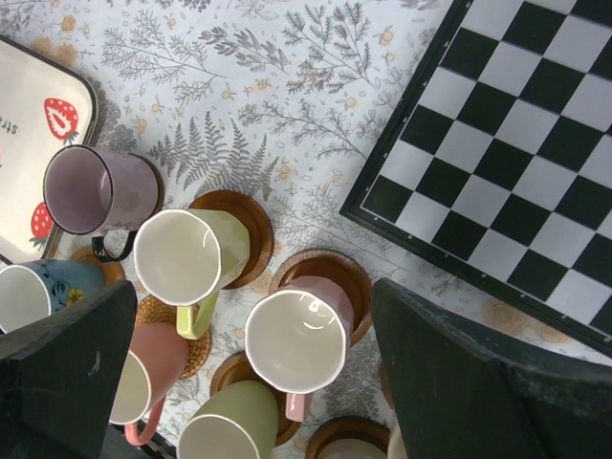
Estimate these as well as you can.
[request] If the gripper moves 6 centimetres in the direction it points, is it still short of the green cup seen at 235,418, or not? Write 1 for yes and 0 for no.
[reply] 0
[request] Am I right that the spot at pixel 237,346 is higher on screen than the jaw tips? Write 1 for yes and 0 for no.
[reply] 0
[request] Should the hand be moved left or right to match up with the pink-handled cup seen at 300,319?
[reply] right
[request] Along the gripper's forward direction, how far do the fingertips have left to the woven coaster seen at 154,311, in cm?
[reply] about 16.5 centimetres
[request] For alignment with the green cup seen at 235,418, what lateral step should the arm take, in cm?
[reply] 1.7 centimetres to the left
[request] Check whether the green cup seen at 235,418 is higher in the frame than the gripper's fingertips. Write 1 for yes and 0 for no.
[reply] 0
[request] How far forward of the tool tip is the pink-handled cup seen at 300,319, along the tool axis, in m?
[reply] about 0.105 metres
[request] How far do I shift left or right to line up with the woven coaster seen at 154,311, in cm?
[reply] 12.0 centimetres to the left
